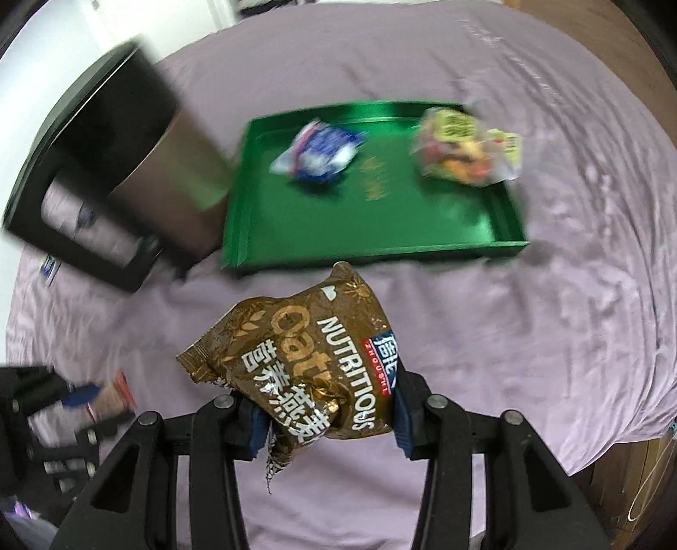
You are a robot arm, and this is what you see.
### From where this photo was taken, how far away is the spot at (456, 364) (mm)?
The depth is 187 millimeters.

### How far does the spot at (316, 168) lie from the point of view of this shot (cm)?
I'd say 25.6 centimeters.

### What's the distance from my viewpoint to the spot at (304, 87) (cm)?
Roughly 33.5 centimeters from the viewpoint.

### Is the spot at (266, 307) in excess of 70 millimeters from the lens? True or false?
True

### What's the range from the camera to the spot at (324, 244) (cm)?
It's 25.1 centimeters away.

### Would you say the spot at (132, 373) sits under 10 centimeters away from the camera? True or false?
False

